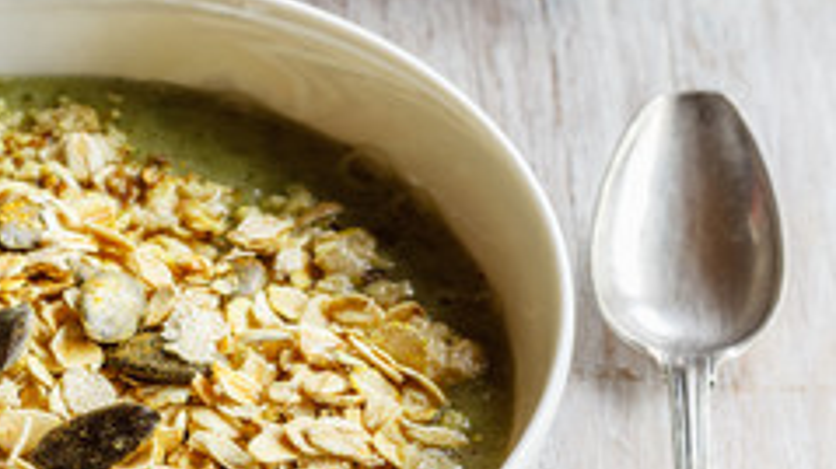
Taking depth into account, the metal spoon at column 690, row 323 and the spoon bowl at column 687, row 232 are 1.9 cm apart.
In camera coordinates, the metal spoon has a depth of 61.5 cm.
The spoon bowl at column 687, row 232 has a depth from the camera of 62.7 cm.
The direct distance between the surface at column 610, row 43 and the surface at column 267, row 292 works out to 12.4 cm.
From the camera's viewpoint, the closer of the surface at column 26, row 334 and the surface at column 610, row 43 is the surface at column 26, row 334.
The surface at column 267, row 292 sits 58.0 cm from the camera.
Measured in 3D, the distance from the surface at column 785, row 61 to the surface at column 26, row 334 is 17.2 cm.
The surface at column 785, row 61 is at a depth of 67.4 cm.
